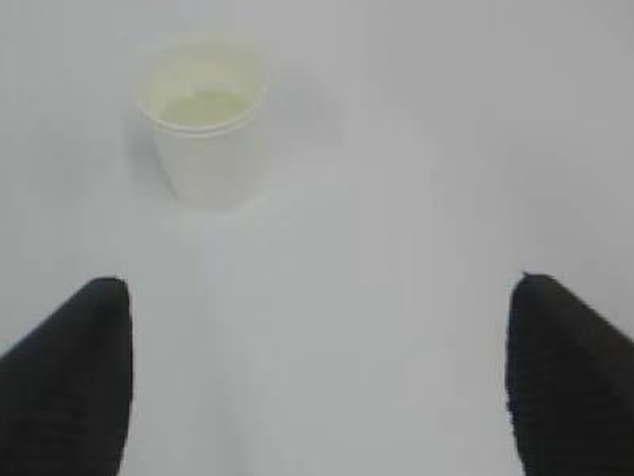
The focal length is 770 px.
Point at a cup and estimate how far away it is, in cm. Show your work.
Pixel: (201, 87)
Opposite edges: (200, 40), (200, 207)
Size in pixels = 207 - 40 = 167 px
True size ≈ 9.9 cm
Depth = focal length · true size / size in pixels = 770 · 9.9 / 167 = 45.6 cm
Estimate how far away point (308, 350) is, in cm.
40.3
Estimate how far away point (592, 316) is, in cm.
10.3
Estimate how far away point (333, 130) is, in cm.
50.6
